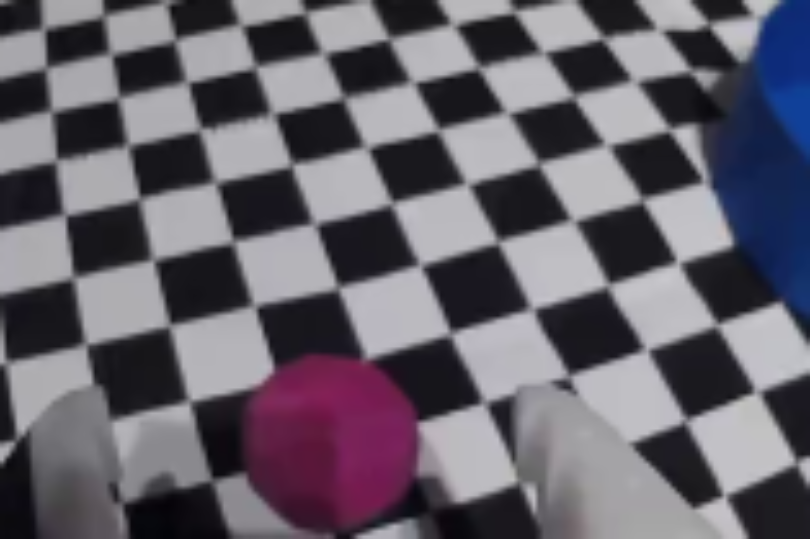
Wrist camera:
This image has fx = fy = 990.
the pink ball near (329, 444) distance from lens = 7 in
